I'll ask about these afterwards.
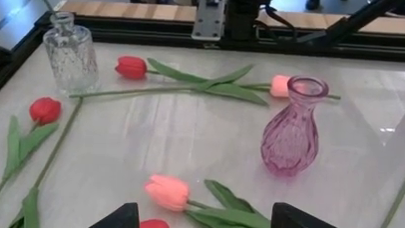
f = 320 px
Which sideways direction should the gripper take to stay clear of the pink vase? left
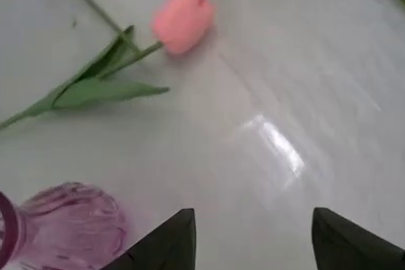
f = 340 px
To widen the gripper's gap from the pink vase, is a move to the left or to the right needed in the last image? right
